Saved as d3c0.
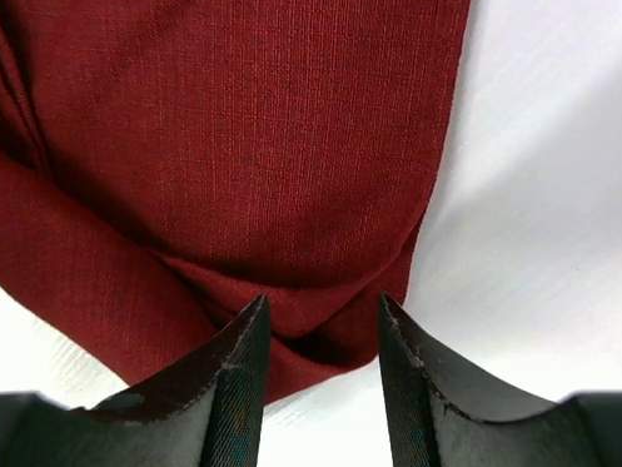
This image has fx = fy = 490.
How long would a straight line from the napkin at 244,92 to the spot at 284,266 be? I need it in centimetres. 6.4
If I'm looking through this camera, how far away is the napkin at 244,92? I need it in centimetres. 16.5
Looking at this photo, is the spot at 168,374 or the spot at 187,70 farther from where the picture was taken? spot at 187,70
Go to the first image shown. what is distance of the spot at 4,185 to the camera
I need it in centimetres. 17.9
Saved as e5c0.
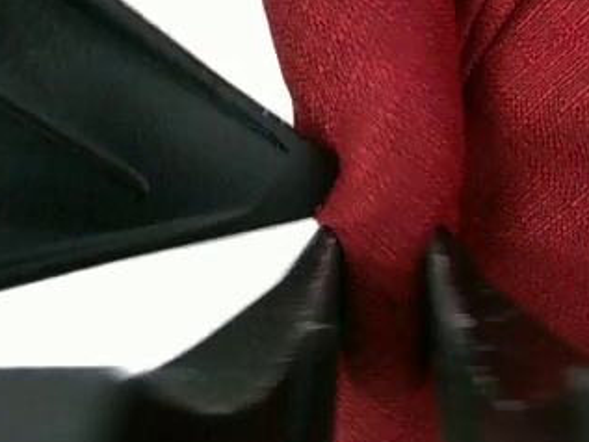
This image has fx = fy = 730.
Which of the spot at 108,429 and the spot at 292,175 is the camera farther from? spot at 292,175
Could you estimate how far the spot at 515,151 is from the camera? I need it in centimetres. 14.0
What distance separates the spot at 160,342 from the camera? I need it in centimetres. 22.9
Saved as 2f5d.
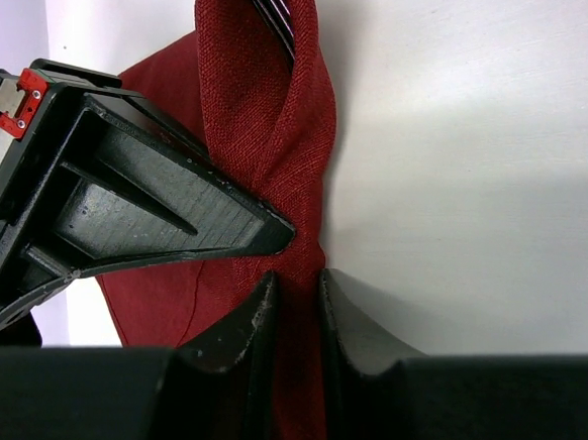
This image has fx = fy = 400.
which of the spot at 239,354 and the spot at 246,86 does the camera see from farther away spot at 246,86
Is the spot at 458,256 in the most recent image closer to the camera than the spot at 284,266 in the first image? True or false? true
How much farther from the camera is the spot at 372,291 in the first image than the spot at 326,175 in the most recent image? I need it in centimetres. 3.2
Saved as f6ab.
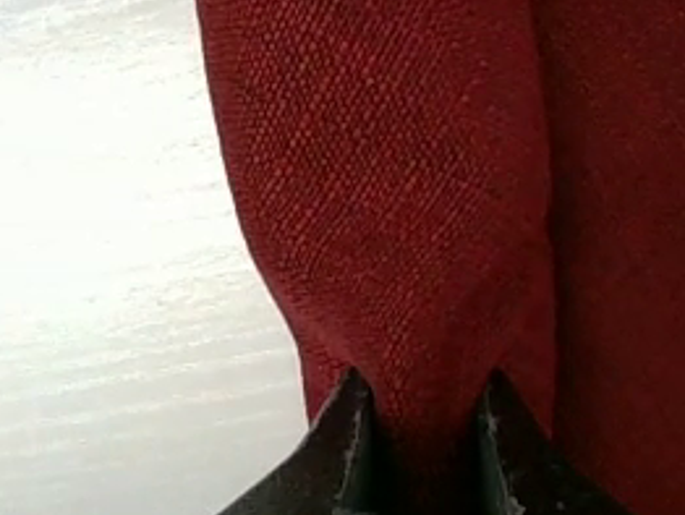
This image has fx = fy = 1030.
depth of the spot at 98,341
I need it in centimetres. 17.1
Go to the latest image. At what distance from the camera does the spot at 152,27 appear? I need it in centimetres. 15.5
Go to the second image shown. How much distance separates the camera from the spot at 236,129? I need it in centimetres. 12.8
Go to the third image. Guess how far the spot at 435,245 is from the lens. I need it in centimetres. 11.9
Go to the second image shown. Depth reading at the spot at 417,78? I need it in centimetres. 12.7
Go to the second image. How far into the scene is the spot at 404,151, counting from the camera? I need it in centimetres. 13.0
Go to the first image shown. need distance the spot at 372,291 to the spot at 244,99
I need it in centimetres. 8.2
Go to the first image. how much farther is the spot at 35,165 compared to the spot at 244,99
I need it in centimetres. 2.6
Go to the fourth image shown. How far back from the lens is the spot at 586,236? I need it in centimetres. 15.4
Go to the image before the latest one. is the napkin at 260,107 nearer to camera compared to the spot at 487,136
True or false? false
